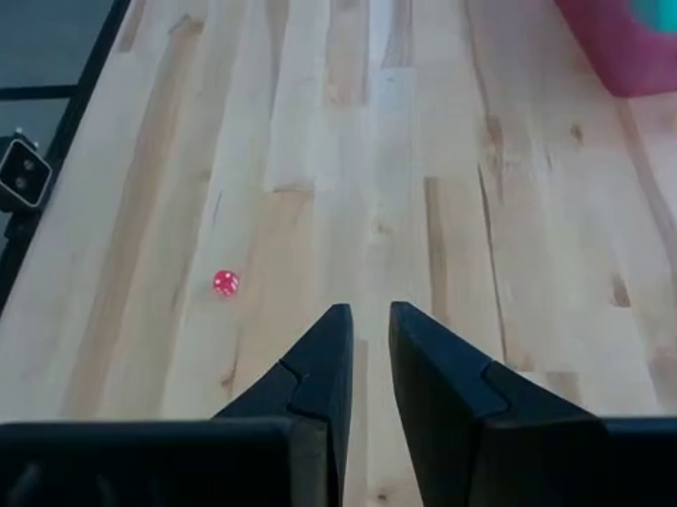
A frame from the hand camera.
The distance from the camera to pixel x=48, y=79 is 174 cm.
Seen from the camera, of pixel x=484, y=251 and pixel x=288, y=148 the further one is pixel x=288, y=148.
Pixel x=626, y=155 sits 36 cm from the camera.
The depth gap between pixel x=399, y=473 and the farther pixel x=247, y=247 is 8 cm.
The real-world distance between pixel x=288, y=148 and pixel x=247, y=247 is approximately 10 cm.
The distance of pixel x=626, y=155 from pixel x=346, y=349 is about 37 cm.
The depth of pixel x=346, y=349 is 8 cm.
